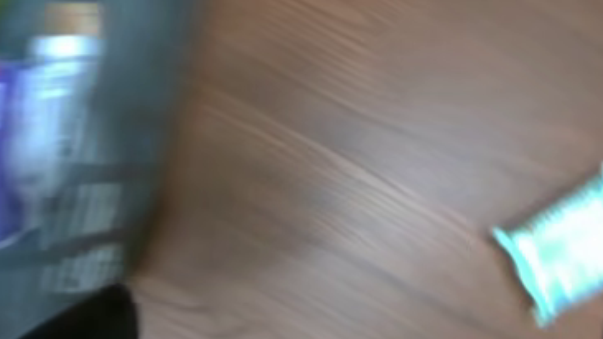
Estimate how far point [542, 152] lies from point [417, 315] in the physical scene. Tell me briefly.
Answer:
Somewhere around 18.6 cm.
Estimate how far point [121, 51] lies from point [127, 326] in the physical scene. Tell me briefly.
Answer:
Somewhere around 35.7 cm.
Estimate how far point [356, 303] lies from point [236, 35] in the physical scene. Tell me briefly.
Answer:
Somewhere around 25.6 cm.
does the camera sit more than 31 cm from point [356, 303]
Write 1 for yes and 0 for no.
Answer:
1
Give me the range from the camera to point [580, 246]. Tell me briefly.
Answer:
The depth is 44.7 cm.
